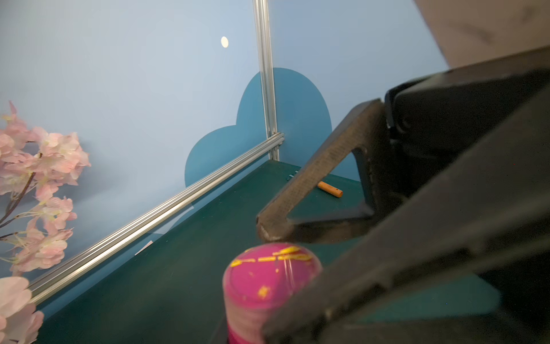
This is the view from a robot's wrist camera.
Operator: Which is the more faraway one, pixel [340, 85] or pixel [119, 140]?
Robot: pixel [340, 85]
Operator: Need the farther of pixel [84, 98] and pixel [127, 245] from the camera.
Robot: pixel [127, 245]
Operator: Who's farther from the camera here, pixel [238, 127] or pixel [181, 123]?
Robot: pixel [238, 127]
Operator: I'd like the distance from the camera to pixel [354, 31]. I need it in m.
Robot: 0.485 m
